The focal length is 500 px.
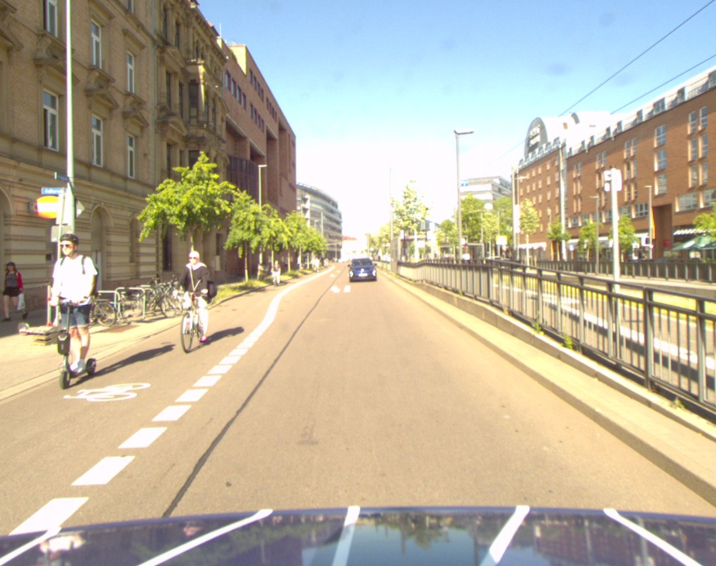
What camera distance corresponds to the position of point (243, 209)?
30531 millimetres

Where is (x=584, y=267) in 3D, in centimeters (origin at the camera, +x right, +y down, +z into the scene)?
(1409, -97, 3115)

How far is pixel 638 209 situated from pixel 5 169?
7091 centimetres

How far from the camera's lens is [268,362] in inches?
327

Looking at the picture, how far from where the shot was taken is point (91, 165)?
19.1 m

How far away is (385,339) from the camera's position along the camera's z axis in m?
10.1

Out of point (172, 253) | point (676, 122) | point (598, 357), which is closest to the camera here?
point (598, 357)

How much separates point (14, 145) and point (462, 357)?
14.6 metres

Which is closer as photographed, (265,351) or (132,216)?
(265,351)

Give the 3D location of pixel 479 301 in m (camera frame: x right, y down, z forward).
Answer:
(2.75, 0.40, 11.27)

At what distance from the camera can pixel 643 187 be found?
60214 millimetres

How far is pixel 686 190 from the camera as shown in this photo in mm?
52134

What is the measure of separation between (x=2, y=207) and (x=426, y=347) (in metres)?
13.3

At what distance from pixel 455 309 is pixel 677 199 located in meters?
52.1

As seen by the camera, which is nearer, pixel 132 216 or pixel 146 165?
pixel 132 216

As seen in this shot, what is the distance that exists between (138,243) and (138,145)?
4.60 metres

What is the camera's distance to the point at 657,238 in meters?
59.1

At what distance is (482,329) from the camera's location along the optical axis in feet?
33.2

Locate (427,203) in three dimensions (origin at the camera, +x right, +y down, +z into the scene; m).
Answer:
(4.12, -4.71, 29.11)

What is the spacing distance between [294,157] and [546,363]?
71.8 metres

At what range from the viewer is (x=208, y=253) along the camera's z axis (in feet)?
108

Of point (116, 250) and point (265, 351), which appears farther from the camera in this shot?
point (116, 250)

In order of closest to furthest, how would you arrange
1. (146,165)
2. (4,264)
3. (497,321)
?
(497,321) → (4,264) → (146,165)
